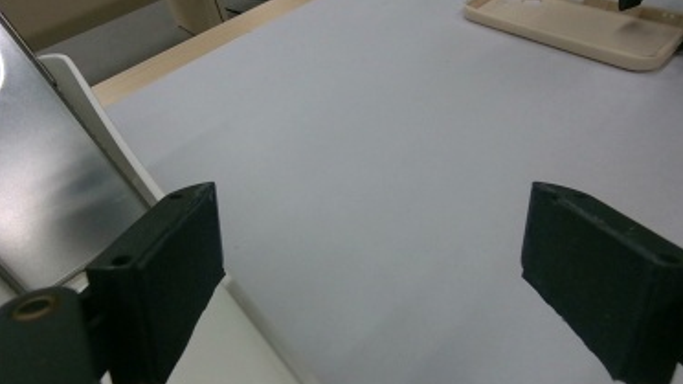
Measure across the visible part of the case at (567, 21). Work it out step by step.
True span ~ 17.0 cm
Opposite edges: (469, 0), (676, 46)
Span in pixels = sqrt((676 - 469)**2 + (46 - 0)**2) = 212 px
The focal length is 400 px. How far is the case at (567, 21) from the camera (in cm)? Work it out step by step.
Distance from the camera = focal length * true span / span in pixels = 400 * 17.0 / 212 = 32.1 cm
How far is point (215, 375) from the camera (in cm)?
18.0
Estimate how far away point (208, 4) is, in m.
1.648
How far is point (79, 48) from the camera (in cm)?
210.7
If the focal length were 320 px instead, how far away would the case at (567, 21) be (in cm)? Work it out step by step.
Distance from the camera = focal length * true span / span in pixels = 320 * 17.0 / 212 = 25.7 cm
